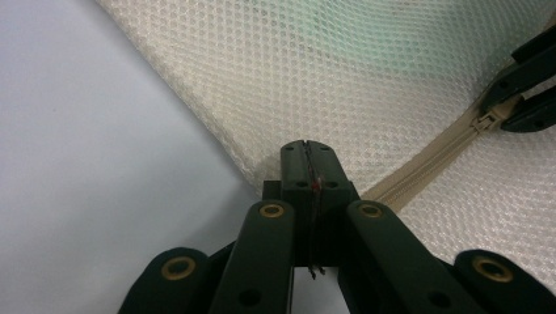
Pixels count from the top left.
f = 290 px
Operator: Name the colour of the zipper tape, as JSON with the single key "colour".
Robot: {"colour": "beige"}
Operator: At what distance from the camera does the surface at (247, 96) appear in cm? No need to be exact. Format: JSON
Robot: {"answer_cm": 13}
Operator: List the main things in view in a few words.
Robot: white mesh fabric, beige zipper, black grippers, pale surface
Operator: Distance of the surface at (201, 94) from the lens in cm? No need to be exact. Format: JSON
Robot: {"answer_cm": 12}
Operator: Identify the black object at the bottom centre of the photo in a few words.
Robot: a robot gripper
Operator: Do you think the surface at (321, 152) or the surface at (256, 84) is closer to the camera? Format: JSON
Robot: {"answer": "surface at (321, 152)"}
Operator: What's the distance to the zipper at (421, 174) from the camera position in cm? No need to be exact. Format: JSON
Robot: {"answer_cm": 12}
